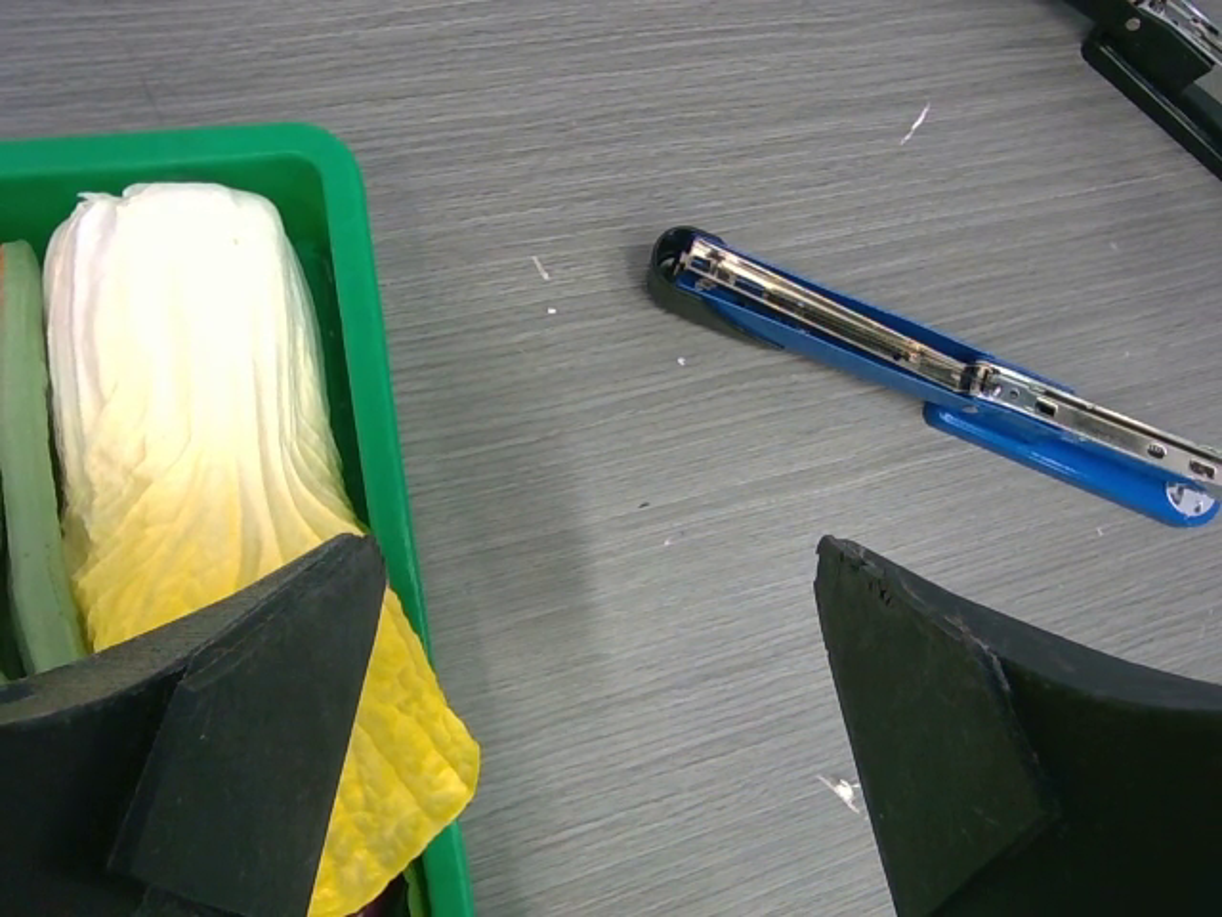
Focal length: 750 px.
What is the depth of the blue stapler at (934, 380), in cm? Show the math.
Physical size ≈ 2.8 cm
Edges: (924, 404), (952, 339)
Size in pixels = √((952 − 924)² + (404 − 339)²) = 71 px
Depth = focal length × physical size ÷ size in pixels = 750 × 2.8 ÷ 71 = 29.6 cm
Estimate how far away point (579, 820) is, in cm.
28.2
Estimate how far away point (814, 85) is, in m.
0.33
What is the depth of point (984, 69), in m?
0.35
